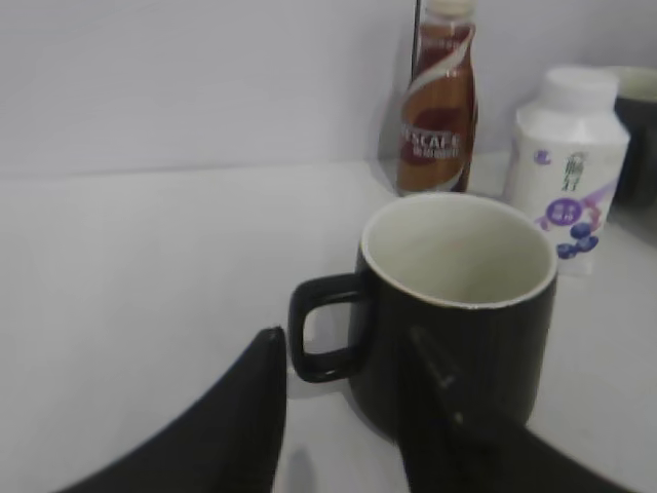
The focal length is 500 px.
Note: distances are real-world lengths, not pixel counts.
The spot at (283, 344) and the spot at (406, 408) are 2.9cm apart.
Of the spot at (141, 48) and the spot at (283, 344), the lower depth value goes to the spot at (283, 344).
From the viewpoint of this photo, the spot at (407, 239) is 24.6cm away.
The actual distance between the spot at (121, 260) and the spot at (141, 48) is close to 16.5cm.
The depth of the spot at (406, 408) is 10.5cm.
